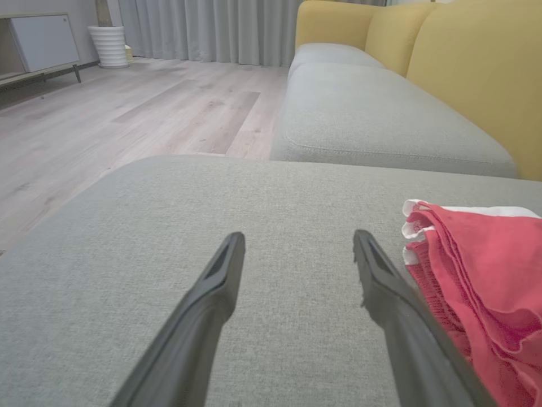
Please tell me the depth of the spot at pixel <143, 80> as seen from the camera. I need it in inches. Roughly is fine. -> around 101 inches
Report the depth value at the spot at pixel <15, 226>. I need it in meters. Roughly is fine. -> around 0.88 meters
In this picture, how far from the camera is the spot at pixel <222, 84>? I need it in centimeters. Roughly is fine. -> around 253 centimeters
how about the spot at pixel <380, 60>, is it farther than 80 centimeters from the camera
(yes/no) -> yes
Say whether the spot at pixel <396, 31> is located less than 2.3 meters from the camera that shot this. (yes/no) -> yes
